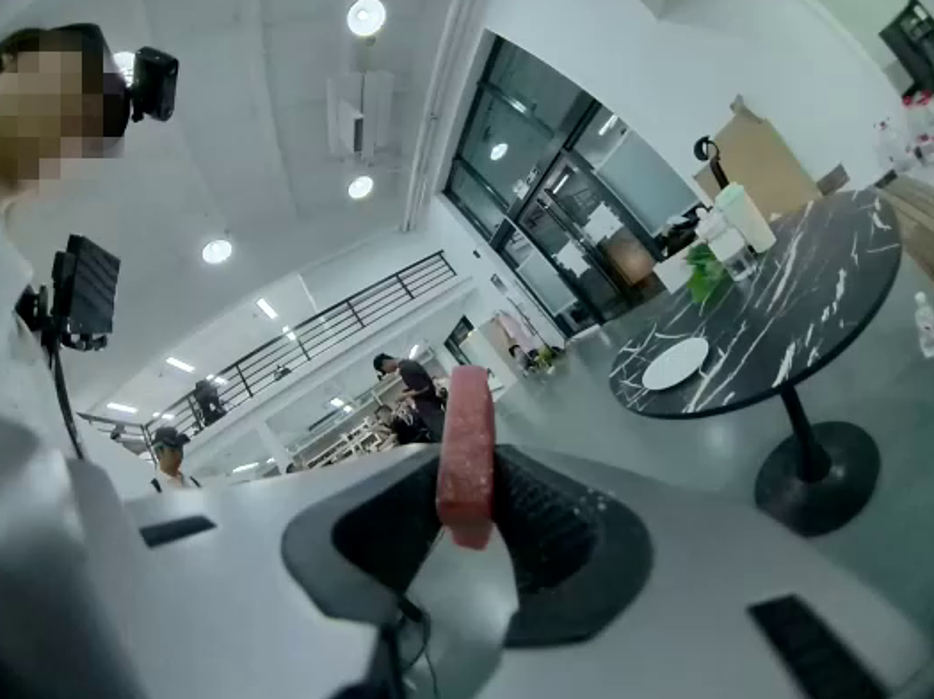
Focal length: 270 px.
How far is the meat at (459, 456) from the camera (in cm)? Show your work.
True size ≈ 2.0 cm
Opposite edges: (440, 456), (494, 457)
Size in pixels = sqrt((494 - 440)^2 + (457 - 456)^2) = 54 px
Distance from the camera = focal length * true size / size in pixels = 270 * 2.0 / 54 = 10.0 cm
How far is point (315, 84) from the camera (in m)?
2.972
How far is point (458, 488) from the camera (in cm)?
8.6
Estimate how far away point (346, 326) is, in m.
4.976
